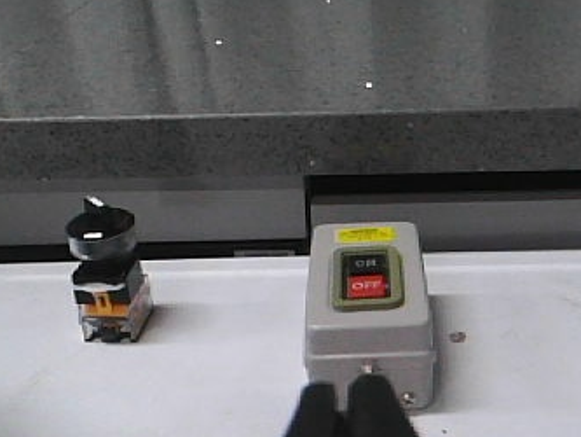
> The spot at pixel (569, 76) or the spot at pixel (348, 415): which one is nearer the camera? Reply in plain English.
The spot at pixel (348, 415) is in front.
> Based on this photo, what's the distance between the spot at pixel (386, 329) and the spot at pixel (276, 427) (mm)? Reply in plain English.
71 mm or so.
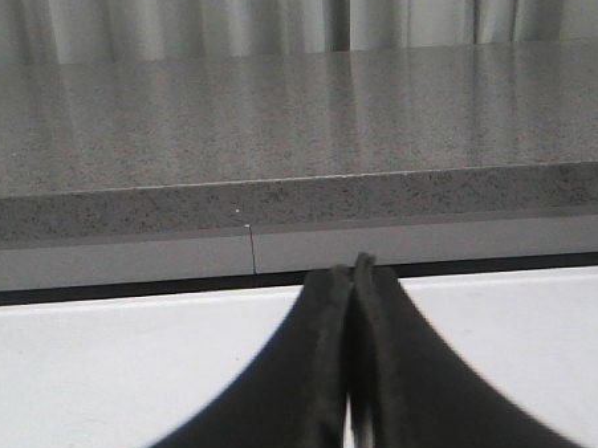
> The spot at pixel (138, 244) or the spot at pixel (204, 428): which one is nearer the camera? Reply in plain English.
The spot at pixel (204, 428) is in front.
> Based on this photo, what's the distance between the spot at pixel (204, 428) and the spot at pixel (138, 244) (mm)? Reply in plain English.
497 mm or so.
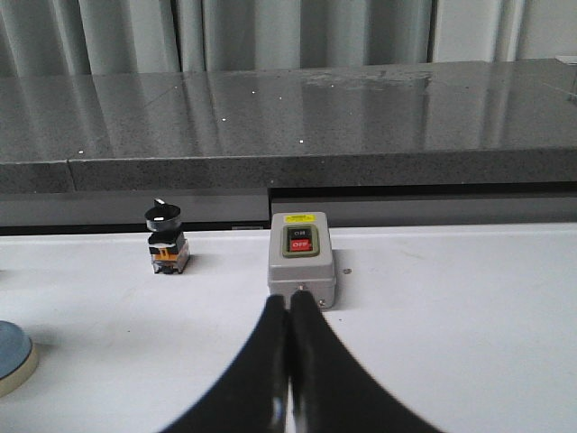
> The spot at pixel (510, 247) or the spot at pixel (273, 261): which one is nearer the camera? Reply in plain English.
The spot at pixel (273, 261) is in front.
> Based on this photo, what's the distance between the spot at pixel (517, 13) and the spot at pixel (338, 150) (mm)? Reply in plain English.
776 mm or so.
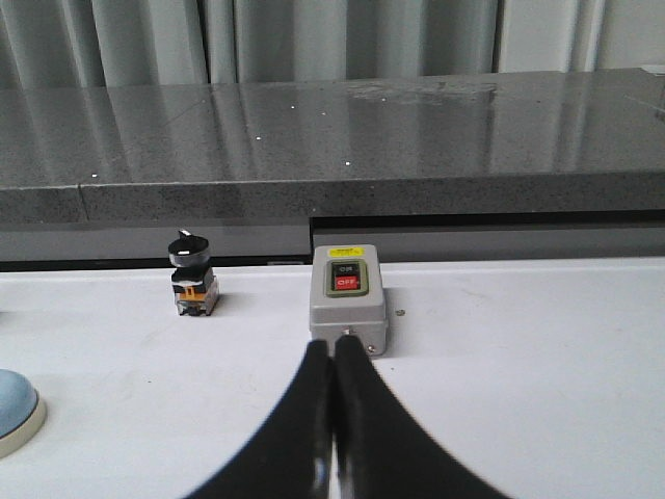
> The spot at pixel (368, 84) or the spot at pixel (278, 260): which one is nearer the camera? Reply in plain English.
The spot at pixel (278, 260) is in front.
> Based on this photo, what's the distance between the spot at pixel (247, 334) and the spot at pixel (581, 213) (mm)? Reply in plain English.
349 mm or so.
